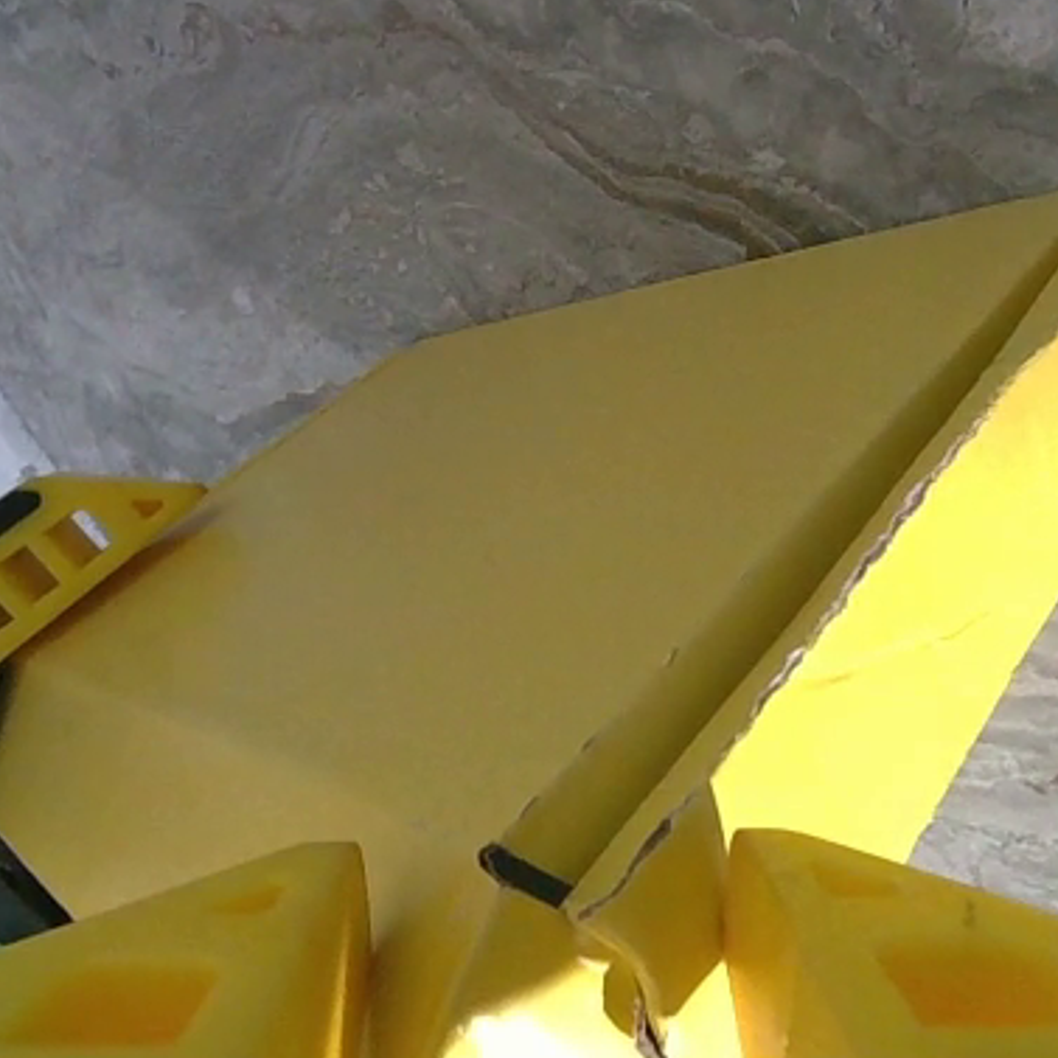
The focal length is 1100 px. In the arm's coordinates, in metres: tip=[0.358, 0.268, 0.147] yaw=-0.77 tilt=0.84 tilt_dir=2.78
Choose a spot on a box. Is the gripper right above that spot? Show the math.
Box: at (562, 529)
Where the gripper would land: (549, 887)
Offset right in the picture ~ -0.039 m
Offset up in the picture ~ -0.014 m (measured in the arm's xy plane; from this camera angle, the point appears above the landing spot)
Picture right, in the arm's axes = (cos(yaw), sin(yaw)) = (cos(-0.77), sin(-0.77)) = (0.718, -0.696)
Picture up, in the arm's axes = (-sin(yaw), cos(yaw)) = (0.696, 0.718)
Move = offset right * picture right + offset up * picture up = -0.039 * (0.718, -0.696) + (-0.014) * (0.696, 0.718) = (-0.038, 0.017) m
Target = tip + move = (0.358, 0.268) + (-0.038, 0.017) = (0.320, 0.285) m
Distance to move = sqrt((-0.038)**2 + 0.017**2) = 0.042 m
Lined up (within 0.02 m)? 0.042 >= 0.02, so no
